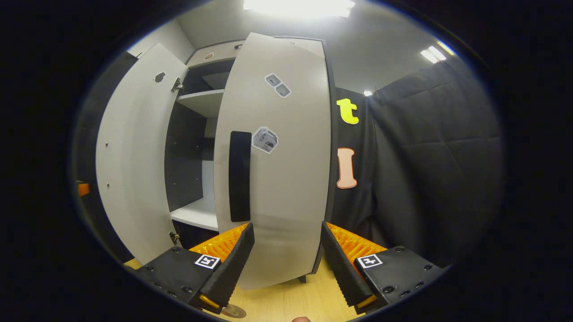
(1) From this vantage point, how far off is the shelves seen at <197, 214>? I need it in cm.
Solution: 40.3 cm
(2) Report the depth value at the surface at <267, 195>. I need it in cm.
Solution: 31.8 cm
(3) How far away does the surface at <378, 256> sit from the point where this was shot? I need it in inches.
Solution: 2.4 in
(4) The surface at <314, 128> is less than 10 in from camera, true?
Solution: no
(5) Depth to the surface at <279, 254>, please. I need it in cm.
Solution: 33.3 cm
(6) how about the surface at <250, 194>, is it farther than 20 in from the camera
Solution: no
